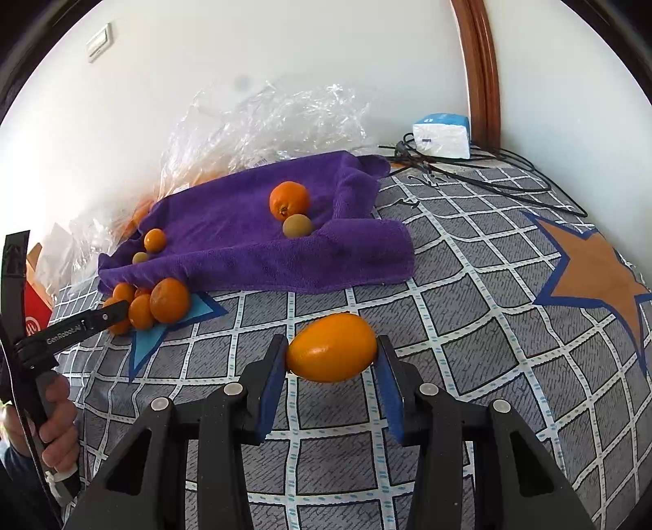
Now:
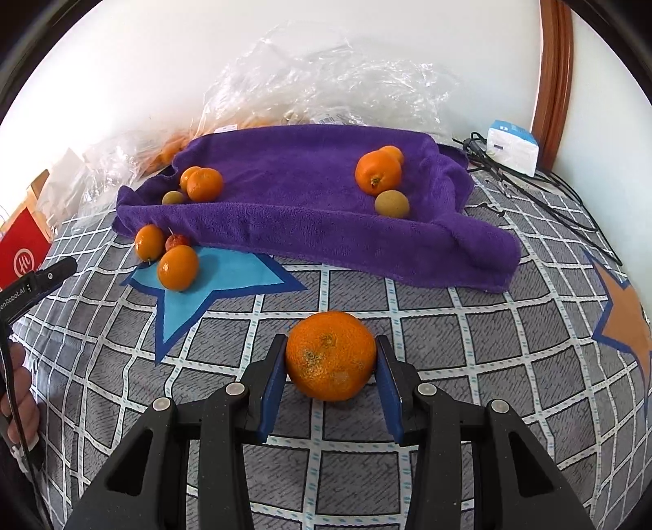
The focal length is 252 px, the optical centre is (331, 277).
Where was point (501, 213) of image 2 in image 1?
[416, 204]
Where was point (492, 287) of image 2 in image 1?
[390, 278]
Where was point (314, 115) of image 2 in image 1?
[249, 160]
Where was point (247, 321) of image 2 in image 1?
[187, 344]
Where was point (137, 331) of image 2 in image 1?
[118, 364]
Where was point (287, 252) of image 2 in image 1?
[214, 287]
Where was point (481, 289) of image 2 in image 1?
[379, 283]
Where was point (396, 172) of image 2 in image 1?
[301, 197]
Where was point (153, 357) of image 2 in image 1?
[127, 380]
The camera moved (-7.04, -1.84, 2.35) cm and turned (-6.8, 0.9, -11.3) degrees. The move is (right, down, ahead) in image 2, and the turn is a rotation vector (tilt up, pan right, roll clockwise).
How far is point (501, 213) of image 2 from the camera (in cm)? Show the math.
In image 1: (416, 204)
Lens distortion: too large to triangulate
Depth by eye ≈ 19.7 cm
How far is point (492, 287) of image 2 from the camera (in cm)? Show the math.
In image 1: (390, 278)
Lens distortion: too large to triangulate
Depth by eye ≈ 14.5 cm
